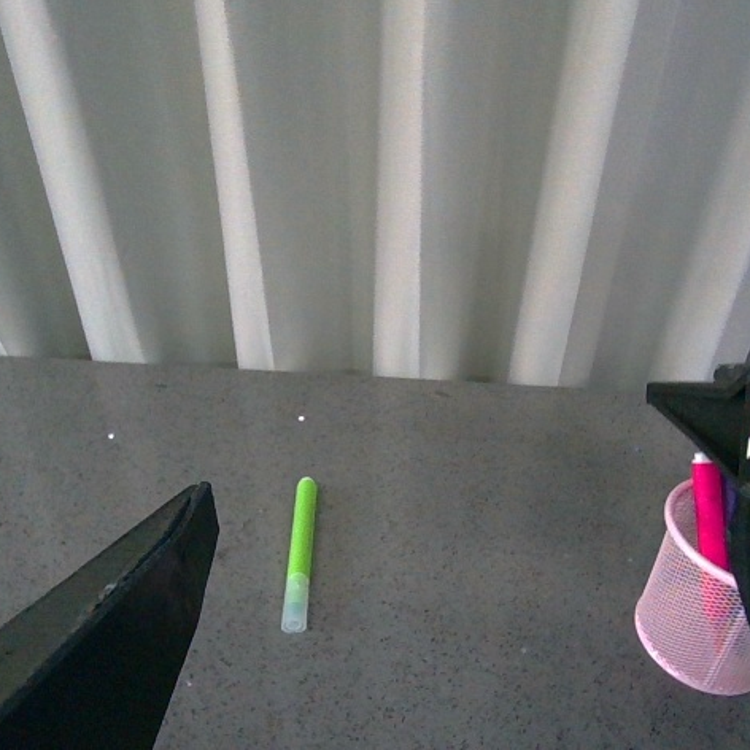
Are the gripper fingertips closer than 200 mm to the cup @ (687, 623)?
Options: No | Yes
No

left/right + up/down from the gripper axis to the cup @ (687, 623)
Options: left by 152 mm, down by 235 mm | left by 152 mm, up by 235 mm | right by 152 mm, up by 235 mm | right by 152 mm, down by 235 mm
right by 152 mm, down by 235 mm

